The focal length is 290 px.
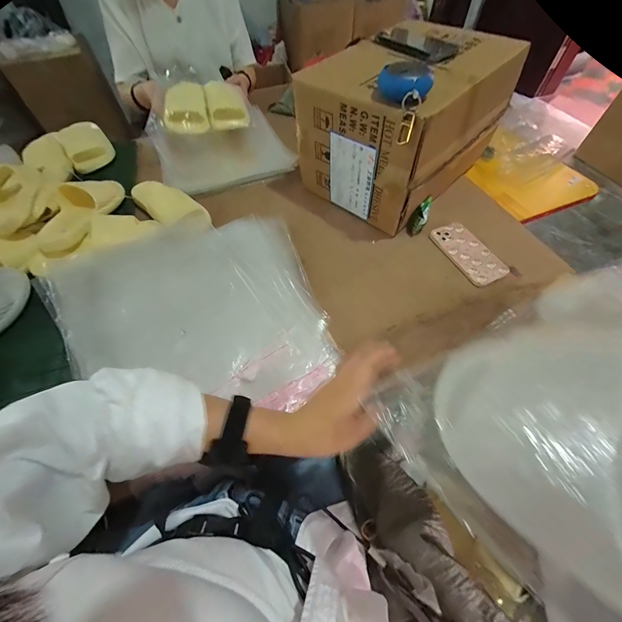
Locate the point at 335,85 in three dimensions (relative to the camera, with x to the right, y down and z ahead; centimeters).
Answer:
(4.7, -44.1, 57.1)

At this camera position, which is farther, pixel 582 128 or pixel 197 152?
pixel 582 128

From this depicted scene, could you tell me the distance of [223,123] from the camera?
2.308 feet

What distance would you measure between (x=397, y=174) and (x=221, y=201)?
1.436ft

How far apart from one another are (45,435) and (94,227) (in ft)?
1.682

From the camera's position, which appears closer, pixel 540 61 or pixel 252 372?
pixel 252 372

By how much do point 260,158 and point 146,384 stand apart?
788 millimetres

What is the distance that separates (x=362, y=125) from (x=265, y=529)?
601mm

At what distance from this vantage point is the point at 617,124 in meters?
1.535

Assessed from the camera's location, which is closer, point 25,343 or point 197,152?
point 25,343

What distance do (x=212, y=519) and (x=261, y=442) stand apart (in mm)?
131

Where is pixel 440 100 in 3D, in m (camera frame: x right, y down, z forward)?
(0.202, -0.328, 0.455)

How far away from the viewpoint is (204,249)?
1.887 ft

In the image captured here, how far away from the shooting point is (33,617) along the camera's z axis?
15.0 cm

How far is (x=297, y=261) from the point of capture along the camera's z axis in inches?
22.26

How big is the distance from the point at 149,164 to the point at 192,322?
0.657 meters

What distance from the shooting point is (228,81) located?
2.630 feet

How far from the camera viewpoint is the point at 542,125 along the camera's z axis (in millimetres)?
1817

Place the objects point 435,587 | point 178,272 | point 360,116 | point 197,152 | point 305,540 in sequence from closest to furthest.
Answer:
point 305,540
point 435,587
point 360,116
point 178,272
point 197,152

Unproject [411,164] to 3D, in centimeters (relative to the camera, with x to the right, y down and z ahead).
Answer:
(17.0, -24.7, 49.3)

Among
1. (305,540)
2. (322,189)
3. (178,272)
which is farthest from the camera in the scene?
(322,189)

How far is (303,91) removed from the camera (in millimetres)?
551

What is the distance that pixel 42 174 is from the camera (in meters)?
0.703
